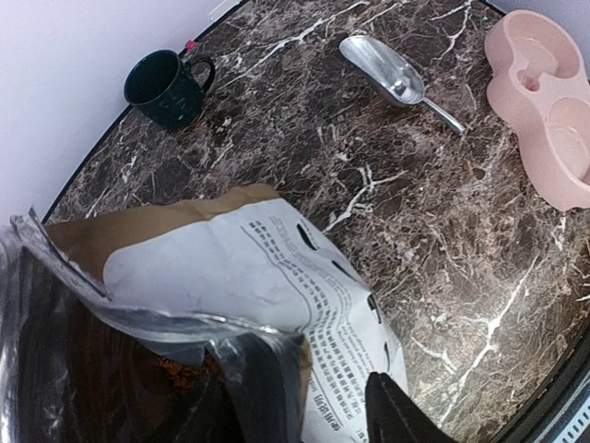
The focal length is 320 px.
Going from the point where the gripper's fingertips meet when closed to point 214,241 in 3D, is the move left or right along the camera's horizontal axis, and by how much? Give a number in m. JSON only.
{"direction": "left", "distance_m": 0.031}

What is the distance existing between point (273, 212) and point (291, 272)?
3.7cm

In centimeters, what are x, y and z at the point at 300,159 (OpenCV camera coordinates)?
(1.6, -7.7, 37.9)

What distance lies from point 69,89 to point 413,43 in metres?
0.52

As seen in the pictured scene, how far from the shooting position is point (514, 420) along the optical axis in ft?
0.85

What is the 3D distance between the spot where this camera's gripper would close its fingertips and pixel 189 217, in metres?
0.07

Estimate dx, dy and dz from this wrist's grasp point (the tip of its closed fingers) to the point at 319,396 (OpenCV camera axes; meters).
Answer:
(0.012, 0.025, 0.037)

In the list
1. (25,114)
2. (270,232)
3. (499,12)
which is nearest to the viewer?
(270,232)

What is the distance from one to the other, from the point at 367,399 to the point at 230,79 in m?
0.44

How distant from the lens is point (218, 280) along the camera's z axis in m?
0.11

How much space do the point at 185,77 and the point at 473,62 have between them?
396mm

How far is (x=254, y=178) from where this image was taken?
38.6cm

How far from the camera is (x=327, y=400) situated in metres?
0.13

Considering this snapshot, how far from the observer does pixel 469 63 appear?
0.36 m

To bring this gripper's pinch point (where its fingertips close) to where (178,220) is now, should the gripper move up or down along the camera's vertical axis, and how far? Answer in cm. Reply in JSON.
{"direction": "up", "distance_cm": 5.5}

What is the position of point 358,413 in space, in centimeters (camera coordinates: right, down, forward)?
(3.3, 8.9, 12.8)

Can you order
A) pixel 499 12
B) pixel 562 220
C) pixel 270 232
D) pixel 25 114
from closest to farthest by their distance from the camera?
pixel 270 232 < pixel 562 220 < pixel 25 114 < pixel 499 12

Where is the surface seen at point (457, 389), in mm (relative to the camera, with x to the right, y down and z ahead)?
(192, 188, 286)

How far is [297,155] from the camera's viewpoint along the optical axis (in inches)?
14.98

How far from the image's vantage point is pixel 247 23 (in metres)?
0.45

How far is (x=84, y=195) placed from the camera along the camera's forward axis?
44.6 cm

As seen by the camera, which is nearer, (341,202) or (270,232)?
(270,232)

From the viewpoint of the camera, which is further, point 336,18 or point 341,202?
point 336,18

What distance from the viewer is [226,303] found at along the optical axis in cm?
10.3

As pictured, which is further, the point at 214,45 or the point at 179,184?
the point at 214,45

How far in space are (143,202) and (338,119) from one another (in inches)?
11.33

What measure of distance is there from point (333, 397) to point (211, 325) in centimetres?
7.6
